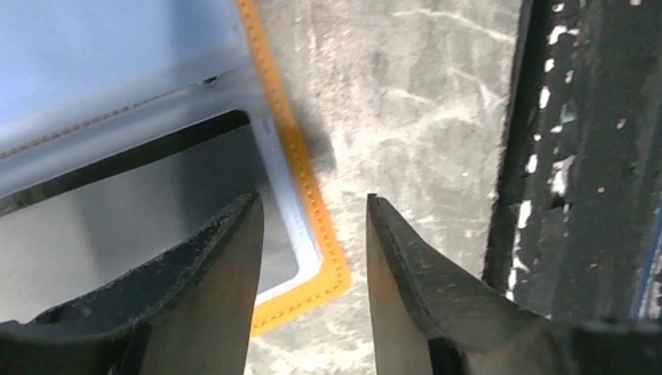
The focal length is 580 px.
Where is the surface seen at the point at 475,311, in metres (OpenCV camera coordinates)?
(0.019, 0.016, 0.077)

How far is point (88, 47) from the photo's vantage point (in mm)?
122

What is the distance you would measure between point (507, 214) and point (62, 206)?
135 mm

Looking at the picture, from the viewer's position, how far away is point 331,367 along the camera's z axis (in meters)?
0.20

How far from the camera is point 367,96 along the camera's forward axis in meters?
0.16

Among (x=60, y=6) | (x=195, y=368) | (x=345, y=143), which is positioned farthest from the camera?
(x=345, y=143)

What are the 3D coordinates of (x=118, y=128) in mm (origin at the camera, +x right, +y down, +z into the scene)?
(-50, -14, 134)

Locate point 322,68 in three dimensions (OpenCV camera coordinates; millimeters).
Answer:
(-2, -32, 152)

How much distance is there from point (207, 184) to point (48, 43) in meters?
0.05

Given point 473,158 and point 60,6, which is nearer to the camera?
point 60,6

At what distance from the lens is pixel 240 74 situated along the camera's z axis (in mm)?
139

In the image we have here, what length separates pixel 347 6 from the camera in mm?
146

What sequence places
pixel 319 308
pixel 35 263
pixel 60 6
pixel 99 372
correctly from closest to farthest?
pixel 99 372, pixel 60 6, pixel 35 263, pixel 319 308

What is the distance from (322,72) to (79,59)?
6.0cm

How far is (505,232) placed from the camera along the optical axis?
0.20 metres

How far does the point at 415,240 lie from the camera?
0.11 metres

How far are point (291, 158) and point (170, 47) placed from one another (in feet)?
0.15

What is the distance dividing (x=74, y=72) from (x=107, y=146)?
0.02 metres

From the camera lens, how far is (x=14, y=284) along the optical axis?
0.14m

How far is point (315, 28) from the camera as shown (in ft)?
0.48

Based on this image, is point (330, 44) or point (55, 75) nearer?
point (55, 75)

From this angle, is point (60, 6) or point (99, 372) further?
point (60, 6)
